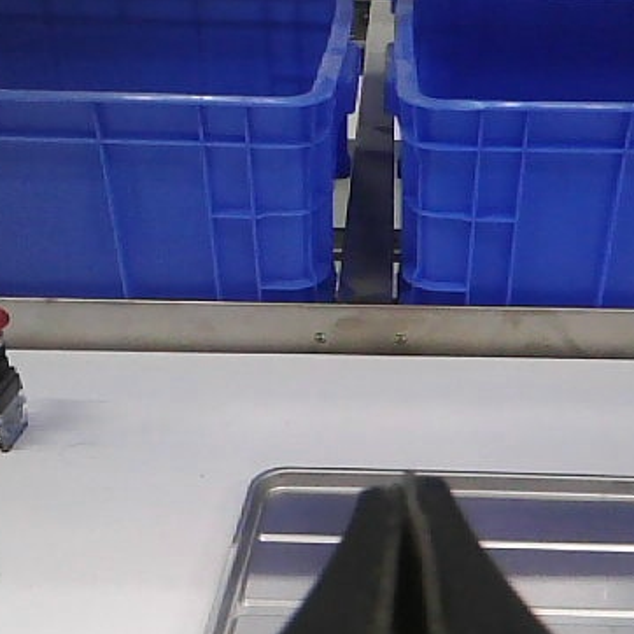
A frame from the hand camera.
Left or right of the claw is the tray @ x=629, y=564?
Right.
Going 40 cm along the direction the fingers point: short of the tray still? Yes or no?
No.
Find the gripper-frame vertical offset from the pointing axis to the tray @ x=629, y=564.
Down 17.6 cm.
